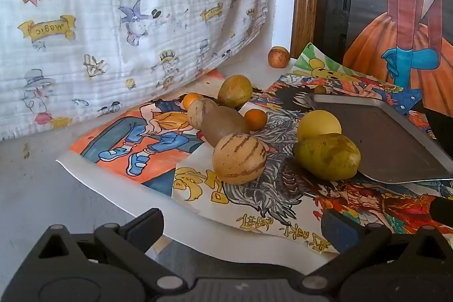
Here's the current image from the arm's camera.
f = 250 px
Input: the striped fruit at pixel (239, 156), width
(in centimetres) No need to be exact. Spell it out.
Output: Five centimetres
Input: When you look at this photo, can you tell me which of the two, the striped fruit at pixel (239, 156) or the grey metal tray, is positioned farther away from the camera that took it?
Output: The grey metal tray
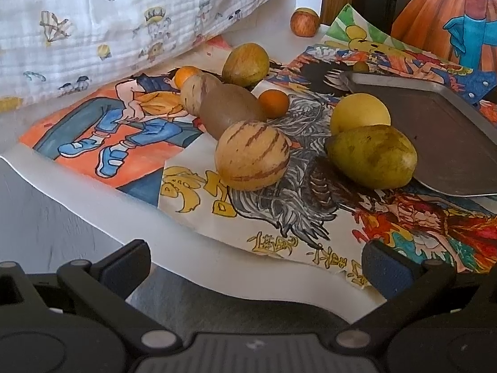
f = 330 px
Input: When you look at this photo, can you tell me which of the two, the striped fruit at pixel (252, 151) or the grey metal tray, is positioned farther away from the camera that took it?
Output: The grey metal tray
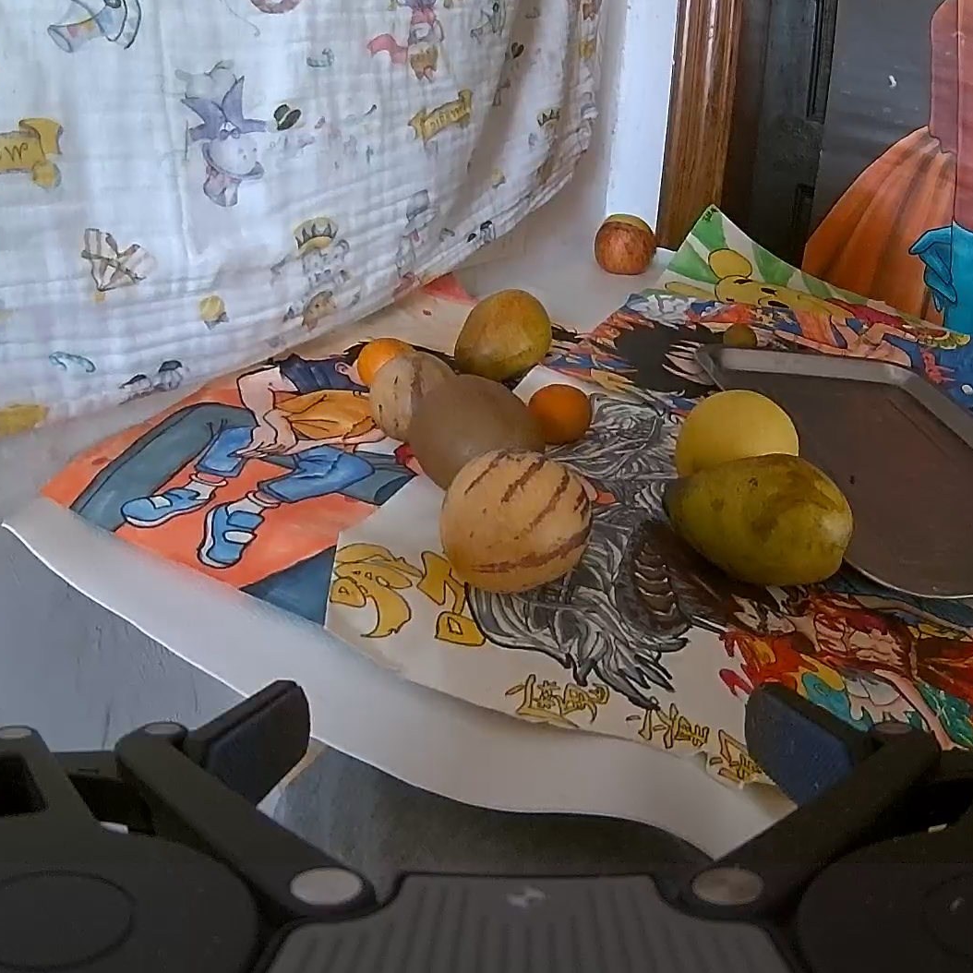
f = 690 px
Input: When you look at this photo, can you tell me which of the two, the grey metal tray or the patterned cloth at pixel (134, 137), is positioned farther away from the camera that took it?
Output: The grey metal tray
